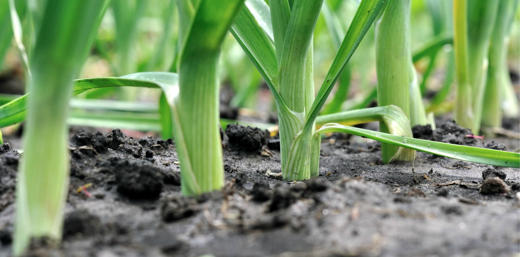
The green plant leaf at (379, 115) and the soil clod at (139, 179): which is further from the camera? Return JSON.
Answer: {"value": "green plant leaf"}
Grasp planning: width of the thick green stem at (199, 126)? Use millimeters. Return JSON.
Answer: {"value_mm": 26}
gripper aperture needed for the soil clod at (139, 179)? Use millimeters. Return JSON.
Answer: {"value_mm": 31}
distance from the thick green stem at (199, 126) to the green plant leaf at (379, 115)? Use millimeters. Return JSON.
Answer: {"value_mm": 183}
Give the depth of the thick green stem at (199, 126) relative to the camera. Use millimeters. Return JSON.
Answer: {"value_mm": 367}
